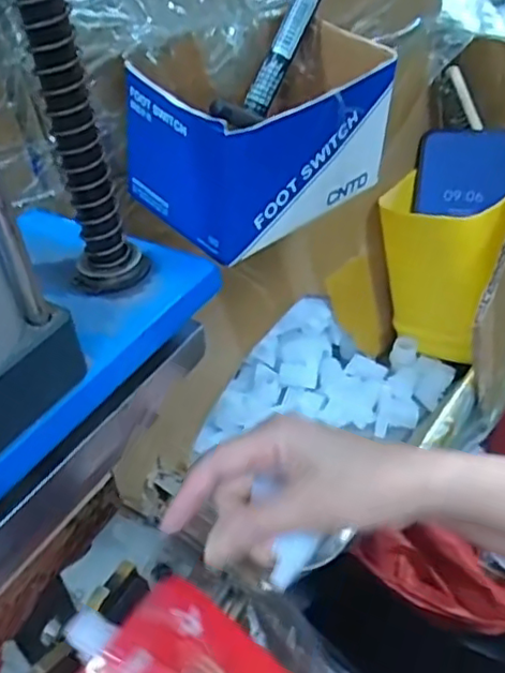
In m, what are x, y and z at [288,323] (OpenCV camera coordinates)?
(0.028, -0.010, 0.517)

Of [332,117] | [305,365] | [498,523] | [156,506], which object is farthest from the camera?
[305,365]

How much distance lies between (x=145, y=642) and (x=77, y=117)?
25.3 cm

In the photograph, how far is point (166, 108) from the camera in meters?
0.30

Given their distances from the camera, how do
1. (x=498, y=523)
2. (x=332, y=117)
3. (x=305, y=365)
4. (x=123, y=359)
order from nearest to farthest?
(x=123, y=359), (x=332, y=117), (x=498, y=523), (x=305, y=365)

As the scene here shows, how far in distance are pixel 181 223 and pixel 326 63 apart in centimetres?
12.5

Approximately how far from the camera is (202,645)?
35.0cm

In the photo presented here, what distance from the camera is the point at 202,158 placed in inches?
11.71

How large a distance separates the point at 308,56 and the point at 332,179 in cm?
8.3

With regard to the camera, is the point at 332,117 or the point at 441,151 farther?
the point at 441,151

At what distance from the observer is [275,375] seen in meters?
0.54

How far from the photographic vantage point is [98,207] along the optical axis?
27.6 cm

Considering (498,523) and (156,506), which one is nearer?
(498,523)

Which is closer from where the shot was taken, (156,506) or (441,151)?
(156,506)

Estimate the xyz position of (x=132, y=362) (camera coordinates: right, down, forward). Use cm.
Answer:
(-4.8, 1.0, 26.5)

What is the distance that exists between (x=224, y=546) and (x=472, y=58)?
18.32 inches

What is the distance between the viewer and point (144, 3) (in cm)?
32.6

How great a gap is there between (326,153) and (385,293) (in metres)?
0.23

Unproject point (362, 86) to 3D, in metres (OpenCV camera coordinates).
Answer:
(0.053, -0.120, 0.322)

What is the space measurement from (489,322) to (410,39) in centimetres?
22.1

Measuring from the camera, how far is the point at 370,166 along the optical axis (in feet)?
1.21

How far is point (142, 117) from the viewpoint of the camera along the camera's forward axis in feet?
1.05

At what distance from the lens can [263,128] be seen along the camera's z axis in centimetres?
28.4
